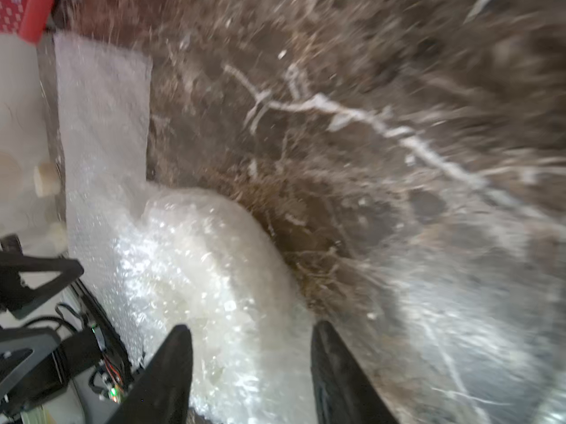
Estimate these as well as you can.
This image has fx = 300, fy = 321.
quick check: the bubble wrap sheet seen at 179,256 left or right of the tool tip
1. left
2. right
1
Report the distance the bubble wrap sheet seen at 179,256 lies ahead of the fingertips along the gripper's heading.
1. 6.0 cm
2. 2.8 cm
1
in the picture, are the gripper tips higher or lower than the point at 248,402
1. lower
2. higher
2
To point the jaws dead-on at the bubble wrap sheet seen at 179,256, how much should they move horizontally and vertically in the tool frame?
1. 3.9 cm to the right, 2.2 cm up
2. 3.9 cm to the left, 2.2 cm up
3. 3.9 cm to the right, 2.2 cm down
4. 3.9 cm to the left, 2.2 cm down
4
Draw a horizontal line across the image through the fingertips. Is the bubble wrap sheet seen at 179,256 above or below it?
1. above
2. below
1
